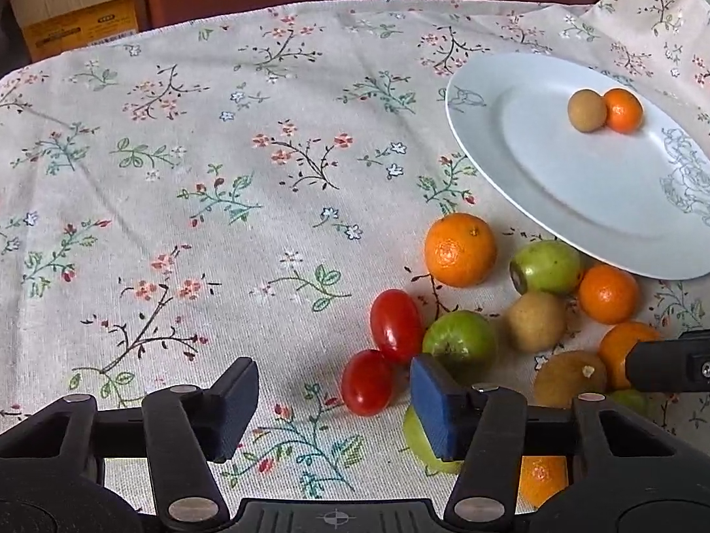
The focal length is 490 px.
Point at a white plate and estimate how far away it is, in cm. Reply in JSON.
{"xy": [643, 201], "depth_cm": 25.0}
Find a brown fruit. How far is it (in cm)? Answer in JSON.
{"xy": [567, 375], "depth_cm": 16.6}
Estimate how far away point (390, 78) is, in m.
0.309
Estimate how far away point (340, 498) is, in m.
0.157
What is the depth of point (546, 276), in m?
0.197
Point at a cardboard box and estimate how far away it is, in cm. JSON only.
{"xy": [69, 0], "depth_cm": 37.6}
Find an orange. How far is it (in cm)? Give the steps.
Position in the image: (458, 244)
Opposite edges: (423, 249), (497, 249)
Size in the image = 497 − 423 = 74 px
Real size ≈ 3.2 cm
Distance = focal length × real size ÷ size in the image = 490 × 3.2 ÷ 74 = 21.2 cm
